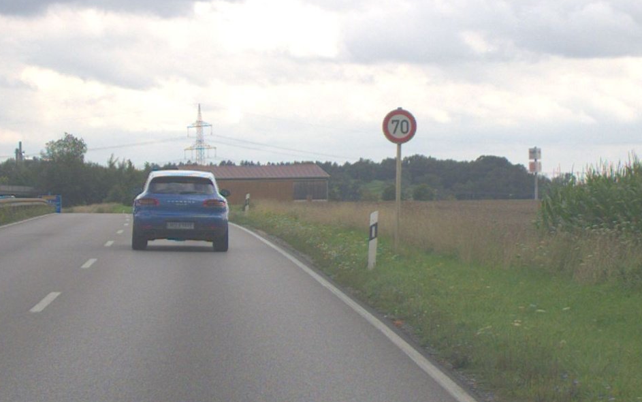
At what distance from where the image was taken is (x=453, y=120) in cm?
4132

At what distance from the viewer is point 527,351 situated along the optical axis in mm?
18880

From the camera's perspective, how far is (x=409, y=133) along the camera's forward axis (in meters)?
41.4

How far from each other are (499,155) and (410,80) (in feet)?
6.77

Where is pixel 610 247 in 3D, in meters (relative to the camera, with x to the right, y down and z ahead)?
(4.33, 0.69, 35.09)

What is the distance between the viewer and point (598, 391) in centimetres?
1637

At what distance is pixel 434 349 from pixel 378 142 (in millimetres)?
20950

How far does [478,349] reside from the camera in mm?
19466

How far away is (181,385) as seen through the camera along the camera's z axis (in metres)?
16.8

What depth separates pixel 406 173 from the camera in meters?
41.7

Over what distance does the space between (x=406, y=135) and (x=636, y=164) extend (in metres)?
4.45

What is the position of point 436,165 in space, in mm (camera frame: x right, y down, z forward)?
(2055, -629, 41451)

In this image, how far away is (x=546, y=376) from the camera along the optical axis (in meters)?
17.6

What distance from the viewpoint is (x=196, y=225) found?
44867mm

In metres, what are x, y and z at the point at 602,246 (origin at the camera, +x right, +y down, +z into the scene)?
(4.29, 0.68, 35.67)

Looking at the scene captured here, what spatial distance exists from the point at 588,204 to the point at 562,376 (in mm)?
24960
